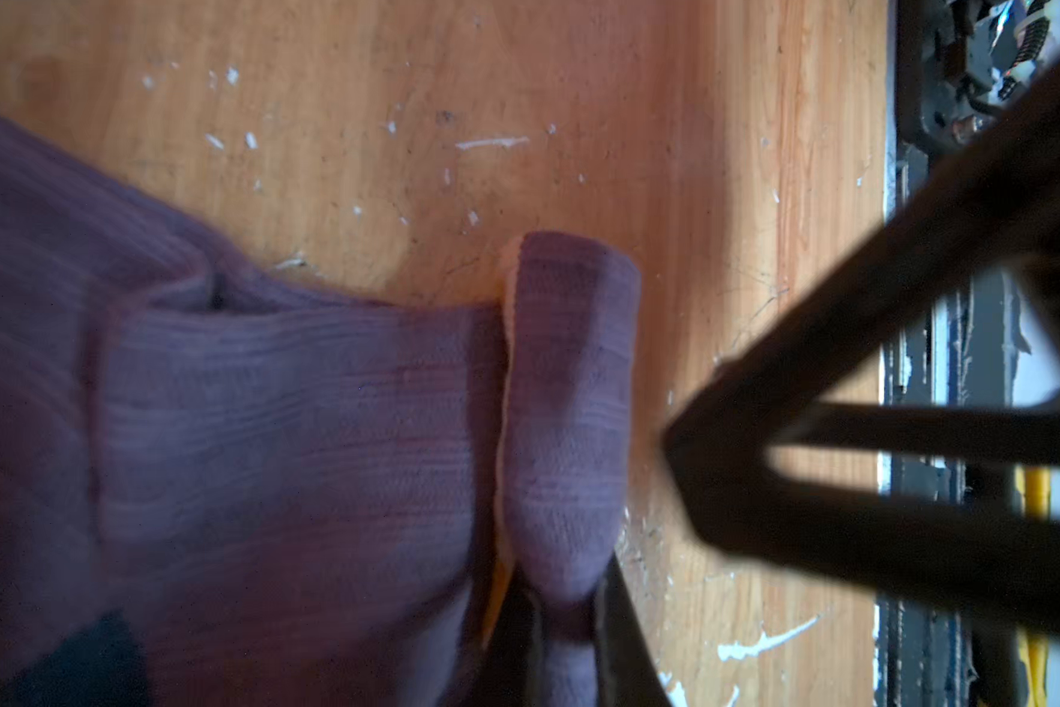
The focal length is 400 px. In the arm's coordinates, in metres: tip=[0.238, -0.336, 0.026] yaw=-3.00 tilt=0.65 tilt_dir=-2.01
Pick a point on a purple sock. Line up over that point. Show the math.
Purple sock: at (299, 423)
Spot straight below the gripper: (534, 541)
Error right in the image ≈ -0.053 m
Error up in the image ≈ 0.034 m
Image right, in the arm's axes = (cos(yaw), sin(yaw)) = (cos(-3.00), sin(-3.00)) = (-0.990, -0.141)
Image up, in the arm's axes = (-sin(yaw), cos(yaw)) = (0.141, -0.990)
Move = error right * image right + error up * image up = -0.053 * (-0.990, -0.141) + 0.034 * (0.141, -0.990) = (0.057, -0.026) m
New position = tip + move = (0.238, -0.336) + (0.057, -0.026) = (0.295, -0.362) m
Distance to move = sqrt(0.057^2 + (-0.026)^2) = 0.063 m
Already lined up (within 0.02 m)? 0.063 >= 0.02, so no
